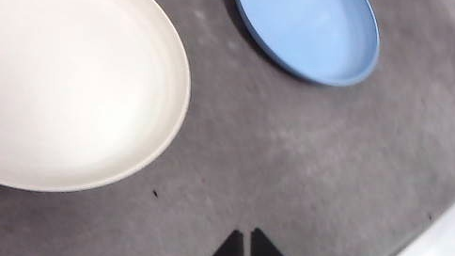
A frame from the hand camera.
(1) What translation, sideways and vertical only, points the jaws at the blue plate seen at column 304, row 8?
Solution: right 6.5 centimeters, up 4.0 centimeters
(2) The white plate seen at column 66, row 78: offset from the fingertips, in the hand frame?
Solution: left 13.9 centimeters, up 0.1 centimeters, forward 21.6 centimeters
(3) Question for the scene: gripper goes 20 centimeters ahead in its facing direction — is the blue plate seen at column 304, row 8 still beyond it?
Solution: yep
